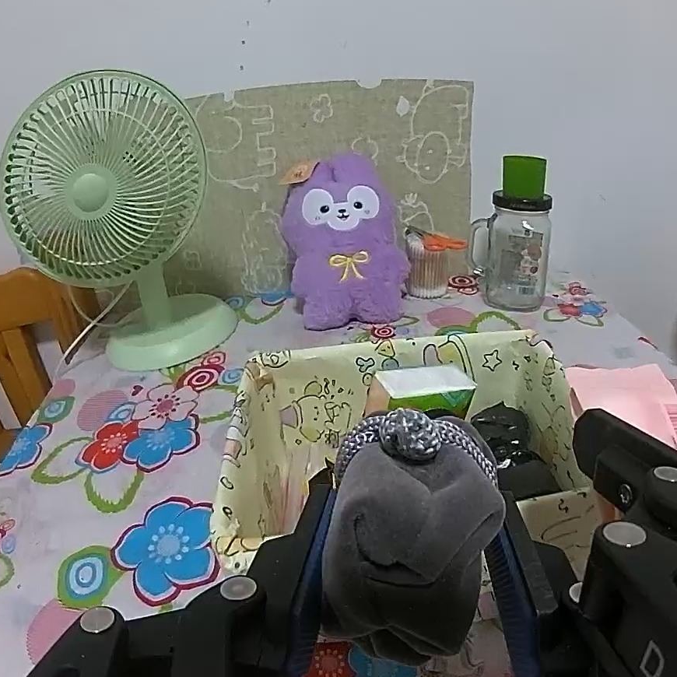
1. Determine the physical width of the purple plush toy. Use cm.
11.9 cm
2. depth from camera for the purple plush toy
Use cm.
52.3 cm
